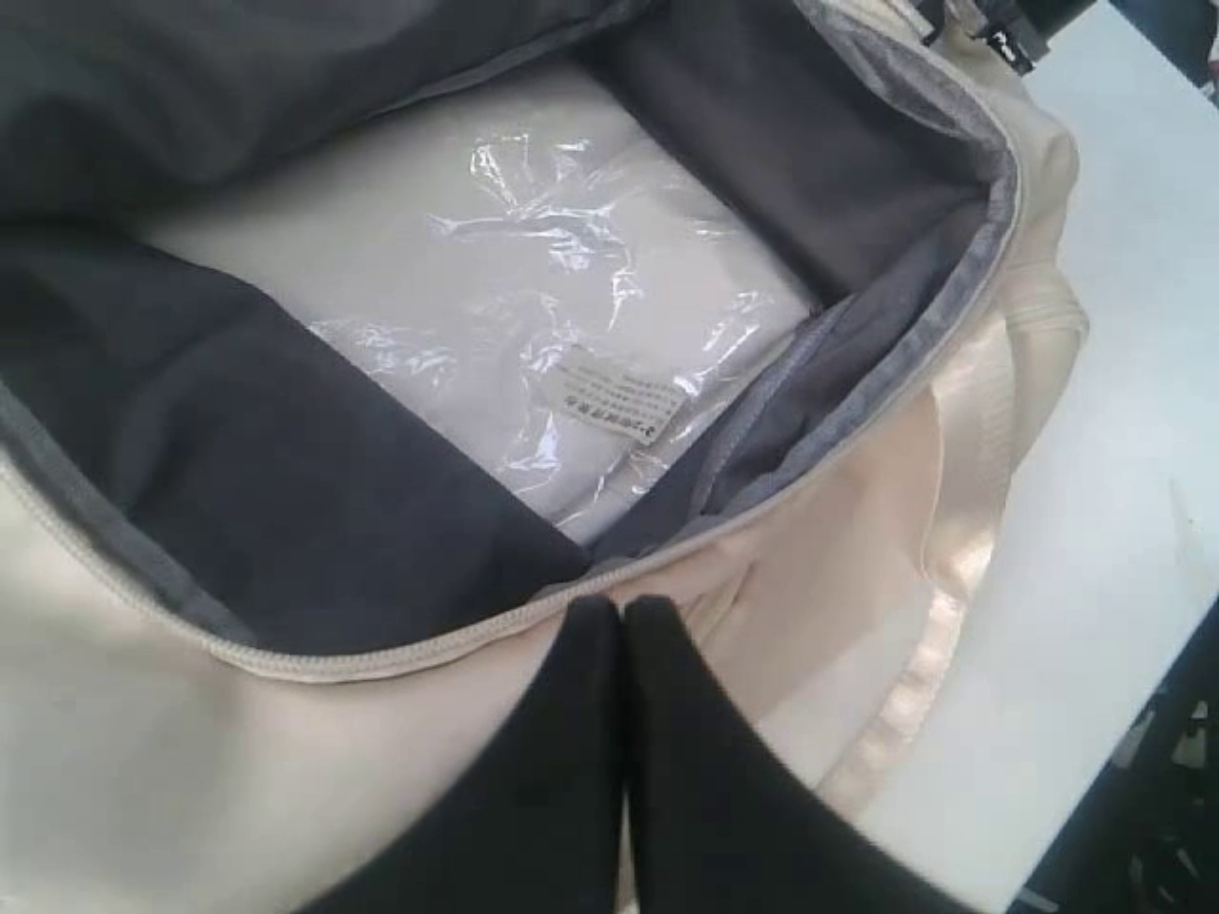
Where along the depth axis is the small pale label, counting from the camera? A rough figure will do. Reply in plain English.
The small pale label sits 33 cm from the camera.

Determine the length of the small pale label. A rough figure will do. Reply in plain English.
The true length of the small pale label, not its pixel size, is 5 cm.

